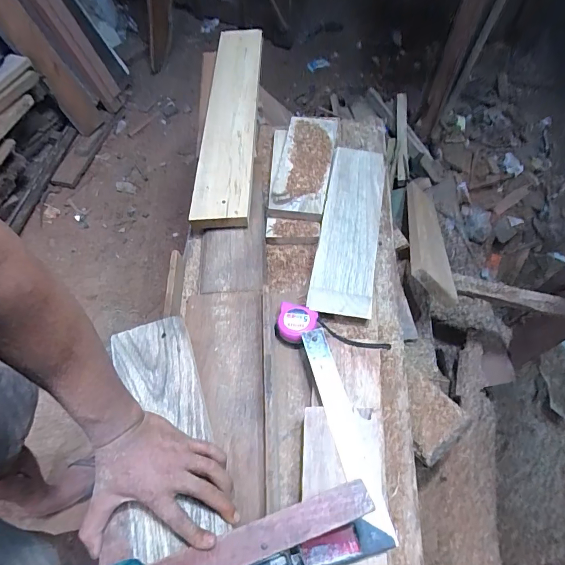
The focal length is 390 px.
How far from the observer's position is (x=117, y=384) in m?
0.433

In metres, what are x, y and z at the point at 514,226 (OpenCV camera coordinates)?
(0.979, -0.238, 1.664)

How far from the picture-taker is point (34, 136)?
1775mm

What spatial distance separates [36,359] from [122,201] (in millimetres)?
1466

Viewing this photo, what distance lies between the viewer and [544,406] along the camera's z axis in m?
1.413

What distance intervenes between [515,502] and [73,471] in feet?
4.567

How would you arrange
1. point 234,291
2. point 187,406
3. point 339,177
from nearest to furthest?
point 187,406
point 234,291
point 339,177

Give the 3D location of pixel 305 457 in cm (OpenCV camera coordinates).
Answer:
(3.2, 23.9, 54.1)

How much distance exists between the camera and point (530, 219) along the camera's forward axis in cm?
165.2

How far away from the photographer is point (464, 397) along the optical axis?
1.028 metres

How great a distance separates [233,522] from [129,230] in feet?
4.478

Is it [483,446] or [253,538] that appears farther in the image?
[483,446]

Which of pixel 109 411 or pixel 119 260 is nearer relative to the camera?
pixel 109 411

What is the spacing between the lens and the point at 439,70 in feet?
4.660

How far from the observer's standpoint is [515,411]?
4.770ft

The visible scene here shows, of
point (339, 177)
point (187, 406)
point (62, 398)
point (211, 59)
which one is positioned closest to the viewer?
point (62, 398)

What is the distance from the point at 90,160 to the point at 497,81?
6.694 feet

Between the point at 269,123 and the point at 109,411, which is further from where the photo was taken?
the point at 269,123

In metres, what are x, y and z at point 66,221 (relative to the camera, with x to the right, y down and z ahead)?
(-0.891, -0.252, 1.626)

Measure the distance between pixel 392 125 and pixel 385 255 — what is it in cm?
108.2

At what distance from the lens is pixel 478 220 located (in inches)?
61.15

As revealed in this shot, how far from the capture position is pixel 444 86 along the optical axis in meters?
1.473

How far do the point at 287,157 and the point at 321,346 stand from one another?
0.435m
